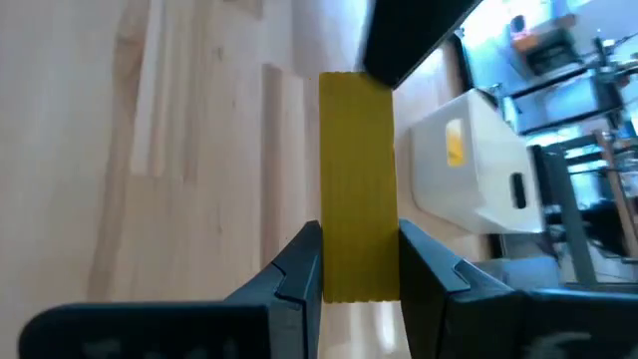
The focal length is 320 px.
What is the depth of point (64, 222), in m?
0.15
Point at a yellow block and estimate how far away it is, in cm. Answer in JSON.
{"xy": [360, 219], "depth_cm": 9.1}
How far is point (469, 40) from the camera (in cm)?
62.9
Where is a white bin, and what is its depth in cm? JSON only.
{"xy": [471, 155], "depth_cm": 33.7}
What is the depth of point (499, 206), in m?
0.48
